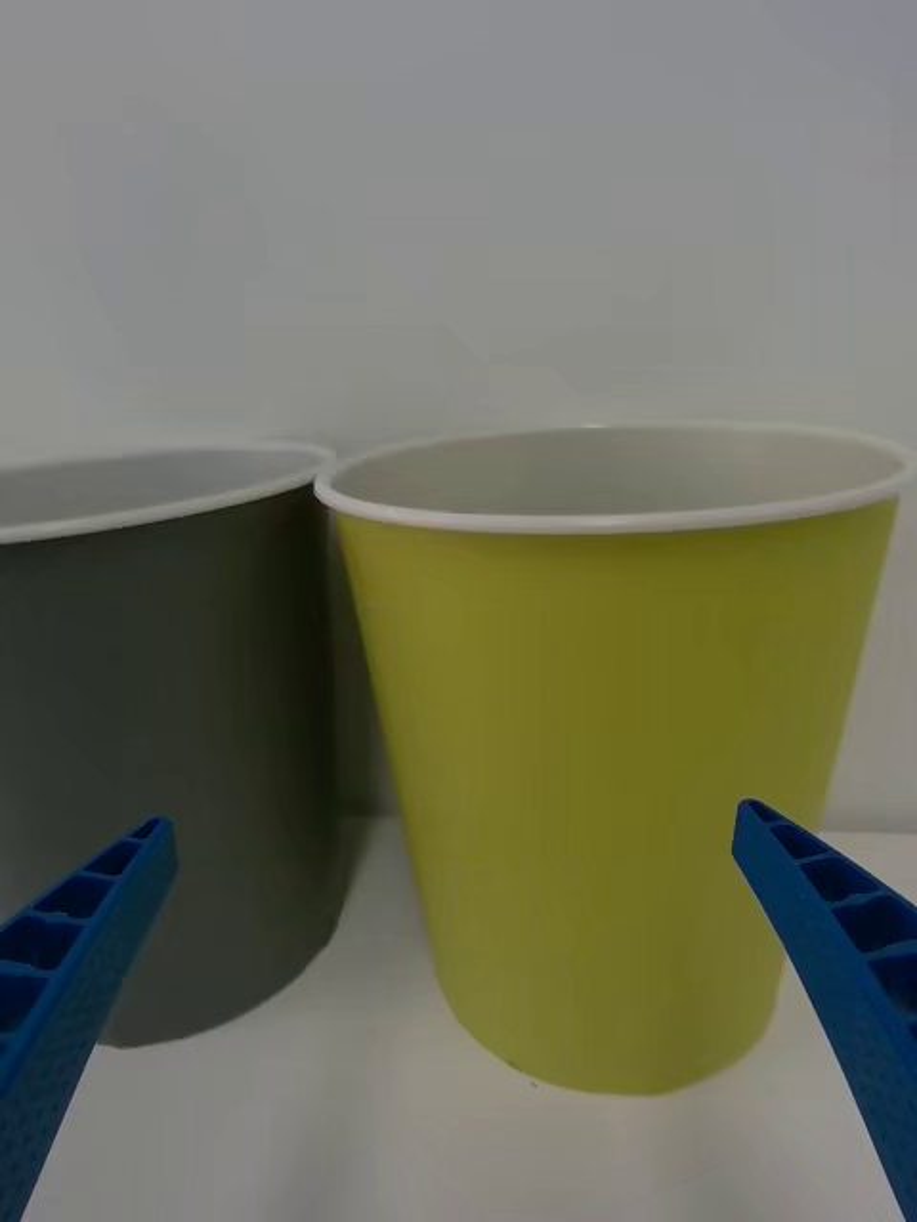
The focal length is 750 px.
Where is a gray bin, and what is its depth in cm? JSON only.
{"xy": [186, 638], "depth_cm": 25.1}
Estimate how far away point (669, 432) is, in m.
0.350
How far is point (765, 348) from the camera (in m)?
0.342
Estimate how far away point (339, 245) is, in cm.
36.2
